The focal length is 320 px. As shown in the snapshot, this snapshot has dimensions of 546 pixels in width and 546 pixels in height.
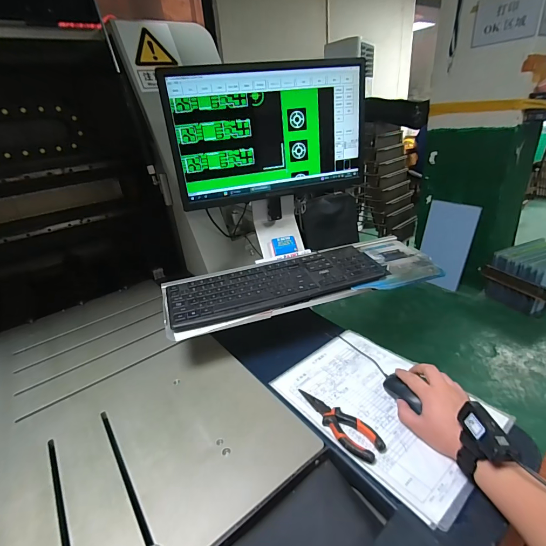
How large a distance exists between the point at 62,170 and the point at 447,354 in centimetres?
197.5

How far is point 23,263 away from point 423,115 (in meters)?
2.57

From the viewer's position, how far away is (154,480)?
1.434ft

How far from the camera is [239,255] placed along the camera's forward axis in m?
1.00

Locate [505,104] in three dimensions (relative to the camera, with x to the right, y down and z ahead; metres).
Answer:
(1.347, -0.973, 1.865)

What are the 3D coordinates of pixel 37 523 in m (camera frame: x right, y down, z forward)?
(-0.294, 0.313, 0.402)

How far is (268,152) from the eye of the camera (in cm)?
70.2

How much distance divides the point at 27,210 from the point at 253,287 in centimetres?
89.2

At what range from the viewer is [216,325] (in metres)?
0.59

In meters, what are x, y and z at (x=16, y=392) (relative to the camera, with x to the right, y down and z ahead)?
(-0.489, 0.228, 0.615)

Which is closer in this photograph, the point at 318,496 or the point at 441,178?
the point at 318,496

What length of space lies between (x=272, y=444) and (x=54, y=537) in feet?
0.93

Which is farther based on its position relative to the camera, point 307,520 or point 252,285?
point 252,285

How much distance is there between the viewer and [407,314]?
216.7cm

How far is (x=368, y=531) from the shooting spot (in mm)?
398

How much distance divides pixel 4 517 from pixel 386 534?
0.48 m

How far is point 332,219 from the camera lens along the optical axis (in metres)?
2.57

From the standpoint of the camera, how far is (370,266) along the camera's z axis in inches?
27.24

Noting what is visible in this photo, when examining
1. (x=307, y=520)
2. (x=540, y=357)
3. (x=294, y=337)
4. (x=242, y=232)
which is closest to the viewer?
(x=307, y=520)

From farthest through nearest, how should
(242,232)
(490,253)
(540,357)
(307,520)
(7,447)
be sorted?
1. (490,253)
2. (540,357)
3. (242,232)
4. (7,447)
5. (307,520)

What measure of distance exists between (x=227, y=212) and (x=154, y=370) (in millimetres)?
540

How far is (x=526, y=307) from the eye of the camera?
2.09 m

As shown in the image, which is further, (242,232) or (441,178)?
(441,178)
